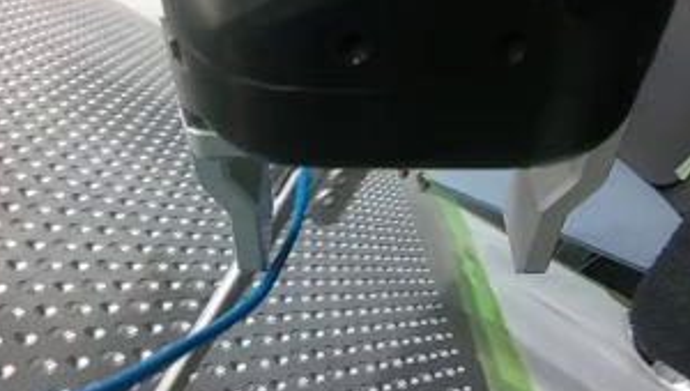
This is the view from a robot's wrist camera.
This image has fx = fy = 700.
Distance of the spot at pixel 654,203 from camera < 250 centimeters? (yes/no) Yes
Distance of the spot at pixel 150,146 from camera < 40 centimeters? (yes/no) No
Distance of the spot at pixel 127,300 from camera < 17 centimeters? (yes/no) No
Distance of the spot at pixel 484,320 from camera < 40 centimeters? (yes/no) No
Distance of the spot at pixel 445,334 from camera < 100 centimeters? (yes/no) Yes
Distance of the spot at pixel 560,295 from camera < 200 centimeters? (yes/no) Yes
